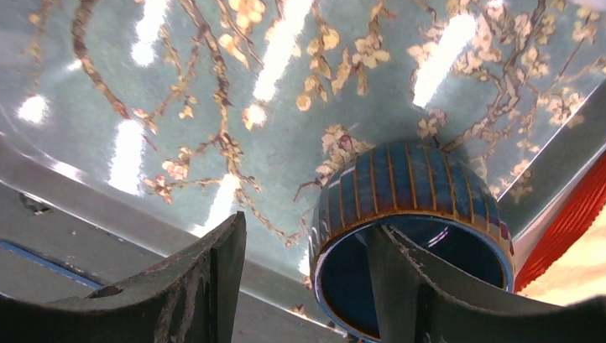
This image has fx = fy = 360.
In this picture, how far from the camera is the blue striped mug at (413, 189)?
13.1 centimeters

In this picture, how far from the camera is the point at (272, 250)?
22.6 centimeters

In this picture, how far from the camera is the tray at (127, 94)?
19.3 centimeters

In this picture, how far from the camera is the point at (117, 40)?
18.0 centimeters

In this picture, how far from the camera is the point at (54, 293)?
28.1 centimeters

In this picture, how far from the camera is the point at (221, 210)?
21.8 centimeters

